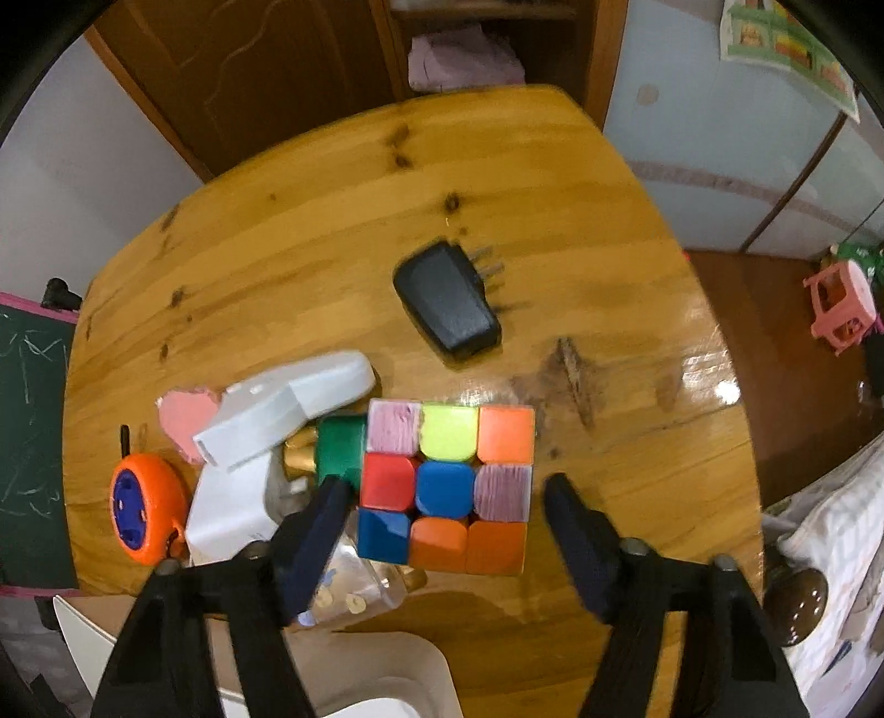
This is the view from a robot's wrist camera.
the black plug adapter at pixel x=448, y=304 width across:
37 millimetres.
the black plug adapter at pixel x=448, y=304 observed depth:
150 millimetres.
the multicoloured puzzle cube at pixel x=448, y=486 z distance from camera:
102 millimetres.
